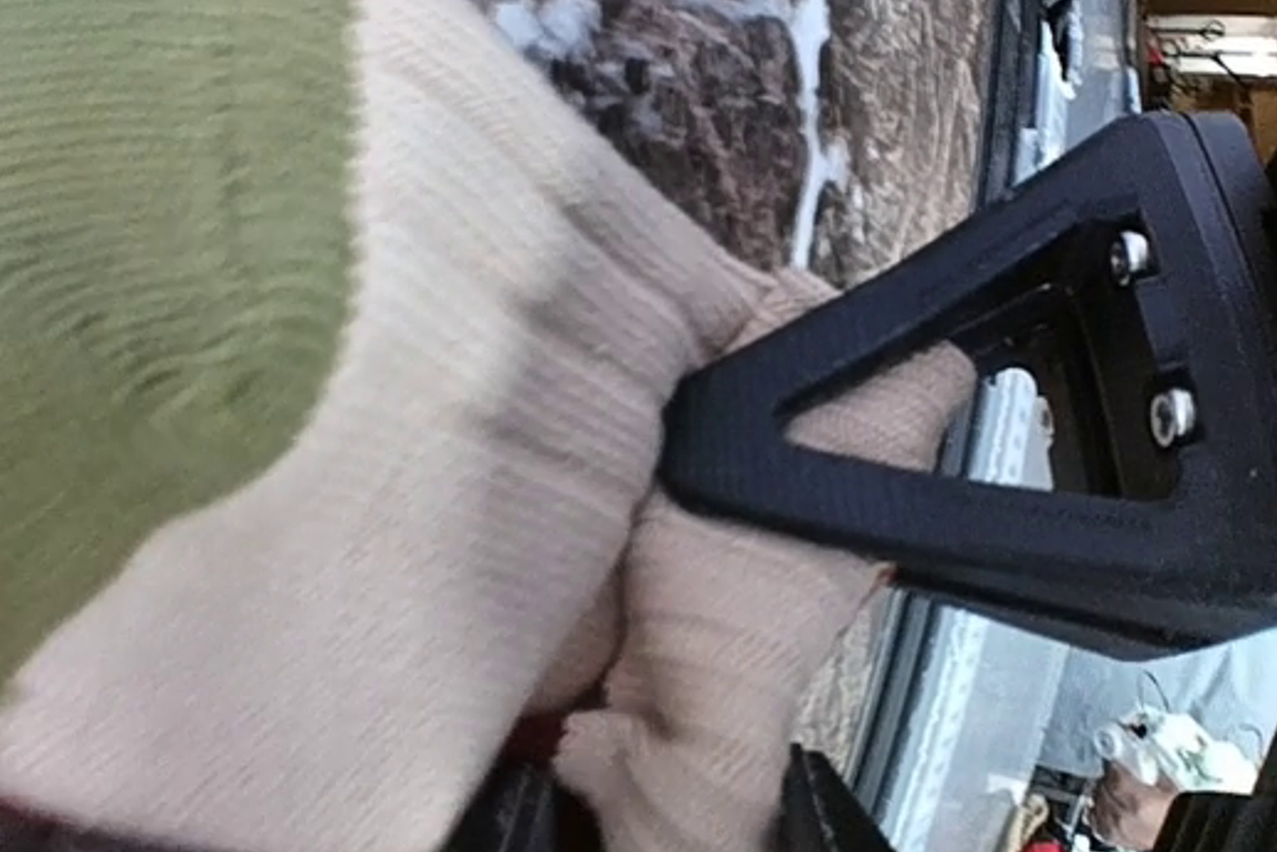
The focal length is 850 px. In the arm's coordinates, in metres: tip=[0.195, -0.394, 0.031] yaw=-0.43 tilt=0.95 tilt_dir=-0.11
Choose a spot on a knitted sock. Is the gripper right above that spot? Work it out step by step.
Knitted sock: at (737, 611)
Spot straight below the gripper: (536, 734)
Error right in the image ≈ 0.006 m
Error up in the image ≈ 0.026 m
Image right, in the arm's axes = (cos(yaw), sin(yaw)) = (cos(-0.43), sin(-0.43)) = (0.909, -0.417)
Image up, in the arm's axes = (-sin(yaw), cos(yaw)) = (0.417, 0.909)
Move = error right × image right + error up × image up = 0.006 × (0.909, -0.417) + 0.026 × (0.417, 0.909) = (0.016, 0.021) m
New position = tip + move = (0.195, -0.394) + (0.016, 0.021) = (0.211, -0.373) m
Length of the move = √(0.016² + 0.021²) = 0.026 m
Lined up (within 0.02 m)? 0.026 ≥ 0.02, so no
